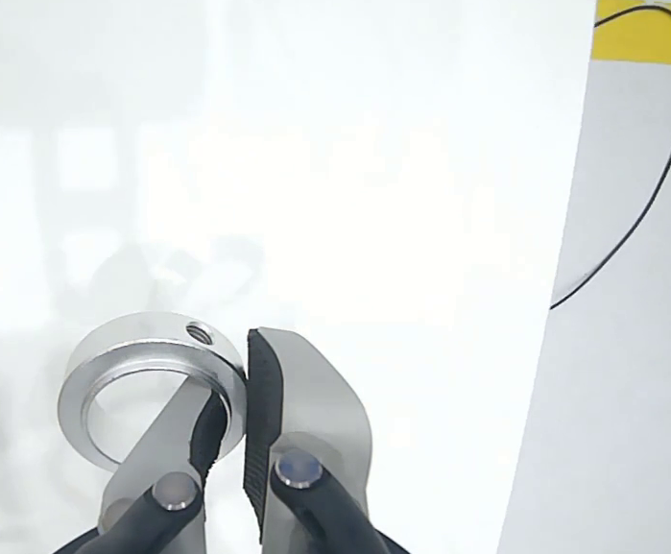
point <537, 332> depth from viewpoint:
22 centimeters
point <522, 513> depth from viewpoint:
111 centimeters
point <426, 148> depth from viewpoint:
18 centimeters
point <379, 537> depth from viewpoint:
8 centimeters
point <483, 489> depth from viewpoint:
23 centimeters
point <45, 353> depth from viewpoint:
15 centimeters
